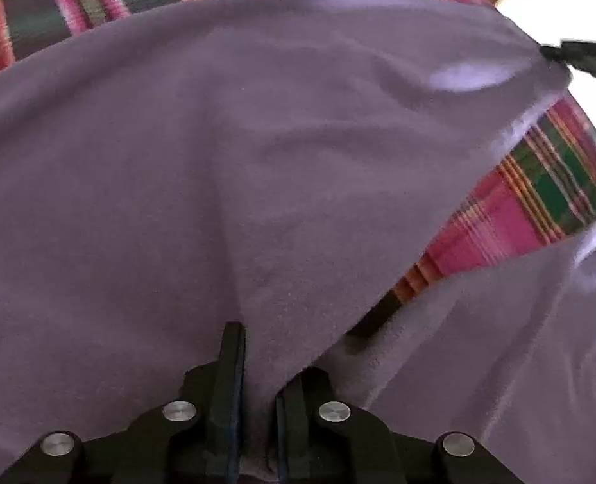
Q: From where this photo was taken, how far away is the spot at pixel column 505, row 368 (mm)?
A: The spot at pixel column 505, row 368 sits about 170mm away.
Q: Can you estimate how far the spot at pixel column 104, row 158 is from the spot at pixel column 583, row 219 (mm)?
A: About 340mm, straight-line.
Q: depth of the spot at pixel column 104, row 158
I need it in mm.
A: It's 145mm away.
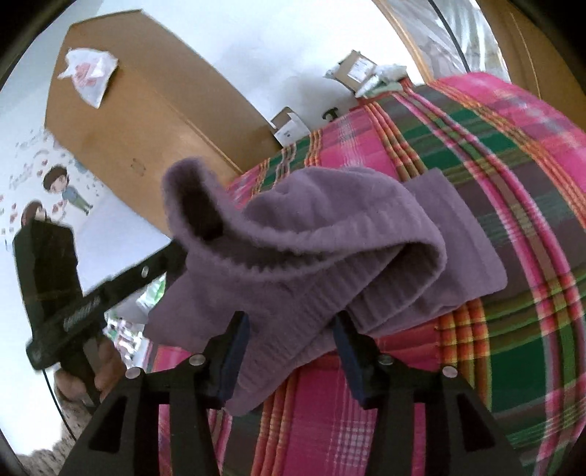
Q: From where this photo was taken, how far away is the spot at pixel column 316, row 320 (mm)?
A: The spot at pixel column 316, row 320 sits about 112mm away.
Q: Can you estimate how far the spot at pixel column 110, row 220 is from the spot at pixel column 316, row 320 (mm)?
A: About 1523mm, straight-line.
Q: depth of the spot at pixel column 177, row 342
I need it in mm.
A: It's 140mm away.
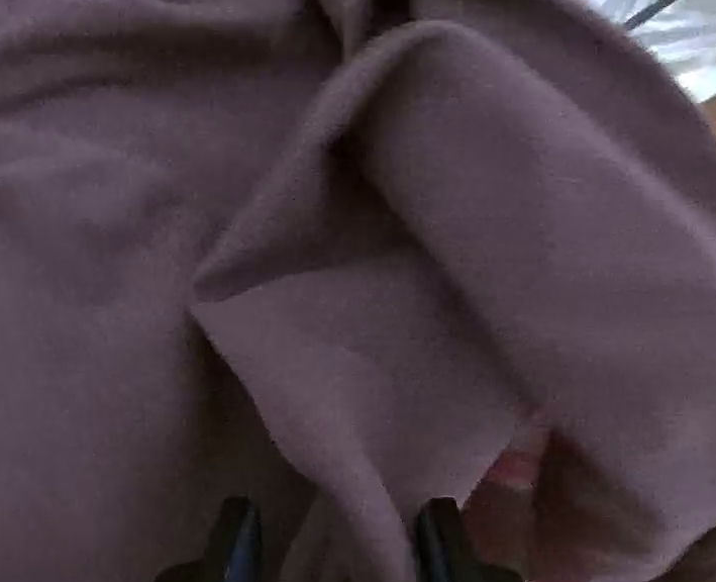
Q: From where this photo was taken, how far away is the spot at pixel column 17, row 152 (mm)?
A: The spot at pixel column 17, row 152 sits about 147mm away.
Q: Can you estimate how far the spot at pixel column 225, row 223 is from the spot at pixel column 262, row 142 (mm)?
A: About 40mm, straight-line.
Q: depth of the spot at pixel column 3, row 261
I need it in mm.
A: It's 134mm away.
